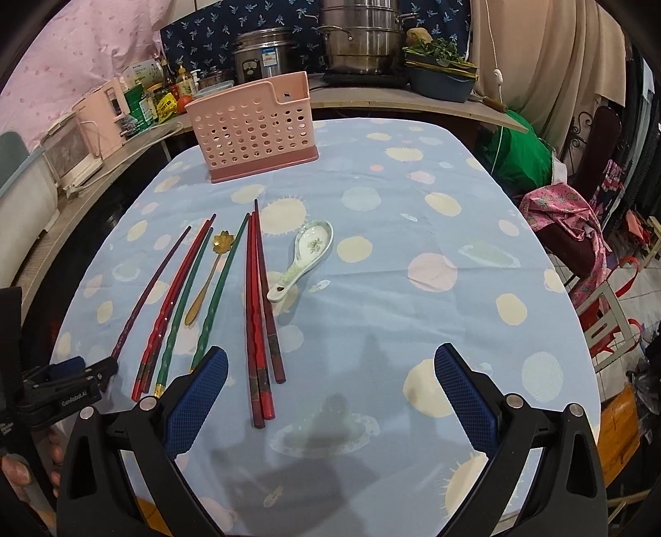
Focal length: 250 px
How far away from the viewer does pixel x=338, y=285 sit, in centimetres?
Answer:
22.9 cm.
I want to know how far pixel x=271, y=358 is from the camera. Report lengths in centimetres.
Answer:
19.2 cm.
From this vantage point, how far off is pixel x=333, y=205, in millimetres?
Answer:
298 mm.
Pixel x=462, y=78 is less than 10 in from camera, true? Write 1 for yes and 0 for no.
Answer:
0
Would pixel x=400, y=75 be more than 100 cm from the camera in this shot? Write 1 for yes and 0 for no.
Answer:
0
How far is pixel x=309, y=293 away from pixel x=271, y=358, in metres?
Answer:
0.066 m.
